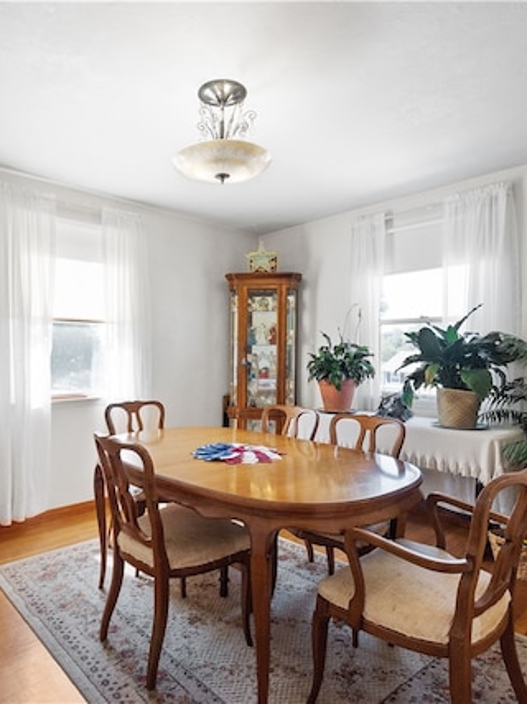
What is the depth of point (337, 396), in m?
3.568
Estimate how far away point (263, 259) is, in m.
4.328
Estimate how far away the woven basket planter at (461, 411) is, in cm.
292.8
